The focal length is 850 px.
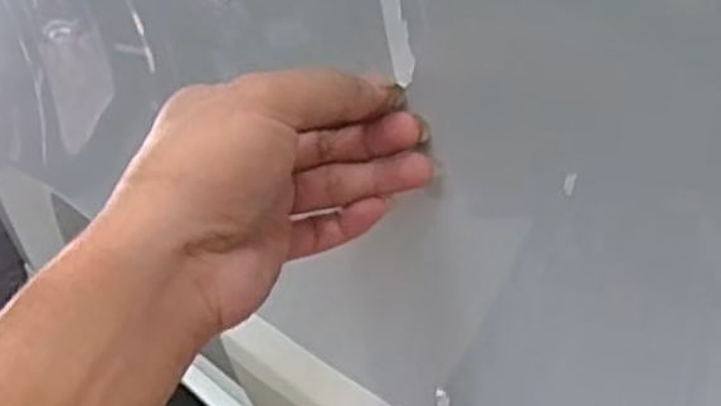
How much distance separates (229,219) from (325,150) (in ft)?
0.290

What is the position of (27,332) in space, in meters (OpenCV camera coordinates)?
(-0.103, 0.040, 0.268)

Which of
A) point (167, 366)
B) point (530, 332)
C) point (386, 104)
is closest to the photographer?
point (167, 366)

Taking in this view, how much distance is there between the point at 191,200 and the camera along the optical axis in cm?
28.1

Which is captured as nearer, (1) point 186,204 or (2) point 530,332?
(1) point 186,204

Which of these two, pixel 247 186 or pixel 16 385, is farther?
pixel 247 186

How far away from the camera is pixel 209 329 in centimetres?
29.5

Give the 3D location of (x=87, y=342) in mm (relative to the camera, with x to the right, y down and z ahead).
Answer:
(-85, 44, 269)

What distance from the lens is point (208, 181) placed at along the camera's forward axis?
0.928 ft

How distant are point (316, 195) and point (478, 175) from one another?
1.088m

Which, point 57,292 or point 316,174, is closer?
point 57,292

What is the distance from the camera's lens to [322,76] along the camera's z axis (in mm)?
318

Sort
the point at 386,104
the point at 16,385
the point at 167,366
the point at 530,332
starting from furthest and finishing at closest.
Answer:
the point at 530,332 > the point at 386,104 > the point at 167,366 > the point at 16,385

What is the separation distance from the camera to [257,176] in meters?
0.292

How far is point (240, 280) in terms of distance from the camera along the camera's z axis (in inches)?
11.80

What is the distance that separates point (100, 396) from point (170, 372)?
26 millimetres

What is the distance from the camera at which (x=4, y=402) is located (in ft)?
0.844

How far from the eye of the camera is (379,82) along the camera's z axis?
0.341 metres

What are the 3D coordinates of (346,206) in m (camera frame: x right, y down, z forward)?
(-0.006, 0.002, 0.370)

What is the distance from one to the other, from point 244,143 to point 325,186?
81mm

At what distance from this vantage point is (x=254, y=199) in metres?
0.294

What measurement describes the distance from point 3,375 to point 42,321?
1.9 cm
